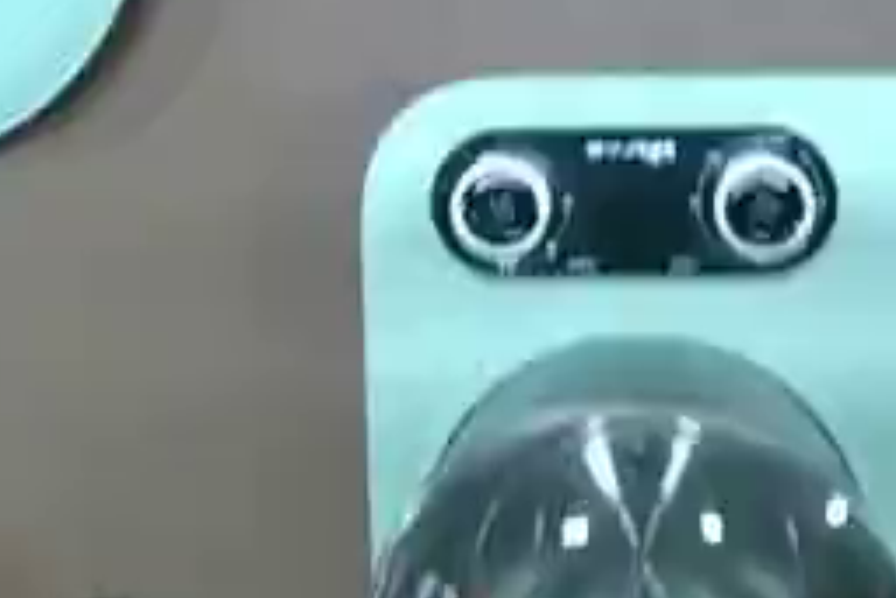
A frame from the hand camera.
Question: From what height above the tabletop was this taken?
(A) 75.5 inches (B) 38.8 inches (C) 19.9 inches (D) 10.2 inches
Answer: C

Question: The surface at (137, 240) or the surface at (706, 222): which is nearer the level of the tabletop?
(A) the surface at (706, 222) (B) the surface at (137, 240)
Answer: B

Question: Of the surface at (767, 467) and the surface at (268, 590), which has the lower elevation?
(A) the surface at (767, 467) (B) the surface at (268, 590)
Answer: B

